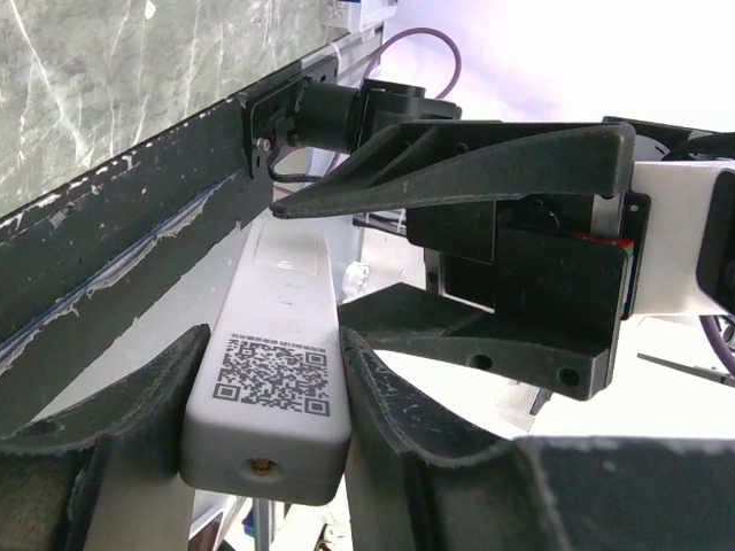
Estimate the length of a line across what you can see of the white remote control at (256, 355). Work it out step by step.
Physical span ≈ 3.2 cm
Endpoints: (207, 348), (342, 368)
Apparent span = sqrt((342 - 207)^2 + (368 - 348)^2) = 136 px
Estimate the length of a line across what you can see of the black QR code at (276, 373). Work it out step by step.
Physical span ≈ 2.4 cm
Endpoints: (222, 365), (328, 382)
Apparent span = sqrt((328 - 222)^2 + (382 - 365)^2) = 107 px
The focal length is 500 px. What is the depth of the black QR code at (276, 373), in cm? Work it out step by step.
Depth = focal length * physical span / apparent span = 500 * 2.4 / 107 = 11.2 cm
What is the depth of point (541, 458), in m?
0.033
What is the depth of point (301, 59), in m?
0.489
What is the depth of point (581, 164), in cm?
15.9
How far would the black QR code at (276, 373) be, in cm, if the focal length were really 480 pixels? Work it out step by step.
Depth = focal length * physical span / apparent span = 480 * 2.4 / 107 = 10.8 cm
